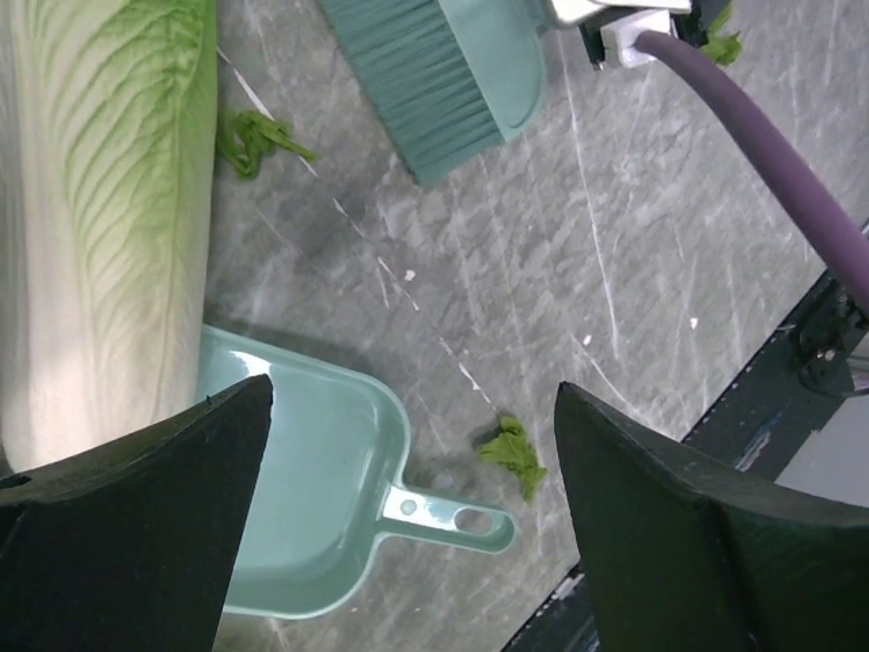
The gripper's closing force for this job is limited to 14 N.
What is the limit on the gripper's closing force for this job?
The closing force is limited to 14 N.
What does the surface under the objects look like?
It is a grey, stone-patterned surface with pale, streaky veins.
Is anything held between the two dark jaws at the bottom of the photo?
No, the two dark jaws are open with nothing gripped between them.
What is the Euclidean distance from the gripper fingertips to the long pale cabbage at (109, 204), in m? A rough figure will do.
0.13 m in a straight line.
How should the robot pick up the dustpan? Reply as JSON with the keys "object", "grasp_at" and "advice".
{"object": "dustpan", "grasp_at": "handle", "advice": "Close firmly on the handle and keep the pan level so nothing slides out."}
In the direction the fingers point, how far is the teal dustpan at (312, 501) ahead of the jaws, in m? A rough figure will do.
Roughly 0.04 m ahead of the tips.
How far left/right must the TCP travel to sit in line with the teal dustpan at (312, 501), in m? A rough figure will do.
0.06 m left.
